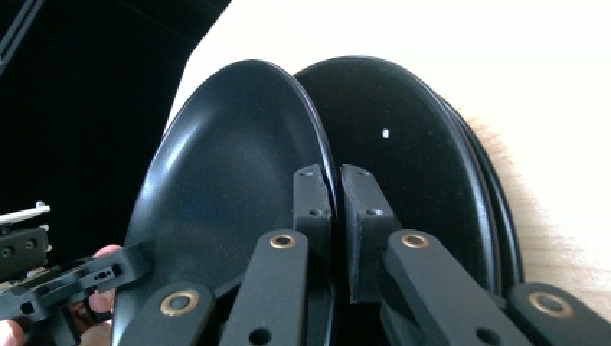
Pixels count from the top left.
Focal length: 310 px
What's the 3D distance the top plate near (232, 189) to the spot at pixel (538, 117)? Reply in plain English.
The actual distance between the top plate near (232, 189) and the spot at pixel (538, 117) is close to 16 cm.
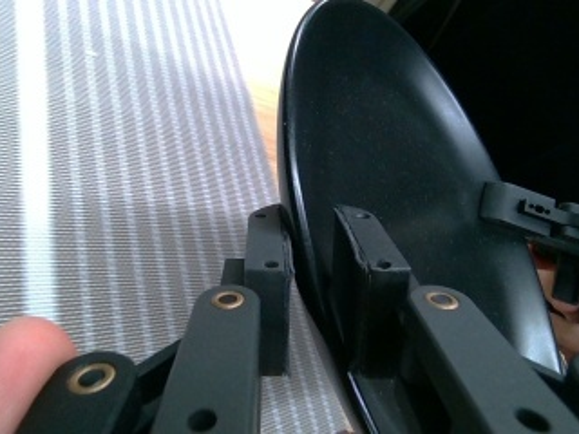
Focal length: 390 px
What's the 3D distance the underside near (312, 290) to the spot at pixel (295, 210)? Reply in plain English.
The actual distance between the underside near (312, 290) and the spot at pixel (295, 210) is close to 2 cm.
